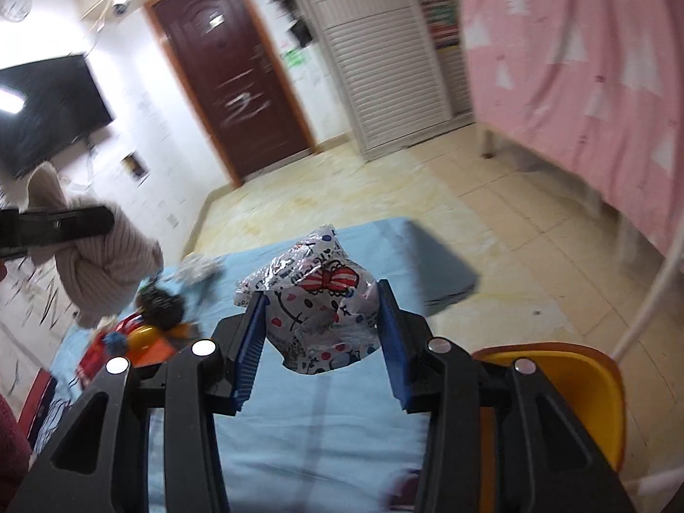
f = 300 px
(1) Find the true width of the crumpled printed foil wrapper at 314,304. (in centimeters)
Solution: About 5.3 centimeters across.
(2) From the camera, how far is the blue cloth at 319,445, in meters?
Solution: Roughly 0.159 meters from the viewpoint.
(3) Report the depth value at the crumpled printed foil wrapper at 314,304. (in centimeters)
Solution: It's about 11.6 centimeters away.
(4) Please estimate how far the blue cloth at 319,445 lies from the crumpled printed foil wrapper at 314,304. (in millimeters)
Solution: I'd say 127 millimeters.
